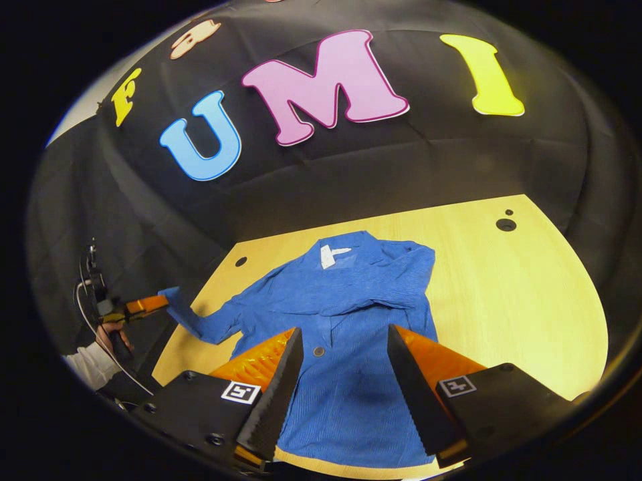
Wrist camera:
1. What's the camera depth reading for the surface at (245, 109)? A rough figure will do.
46 cm.
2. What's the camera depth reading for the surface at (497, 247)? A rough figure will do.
34 cm.
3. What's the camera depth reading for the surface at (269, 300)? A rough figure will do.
52 cm.
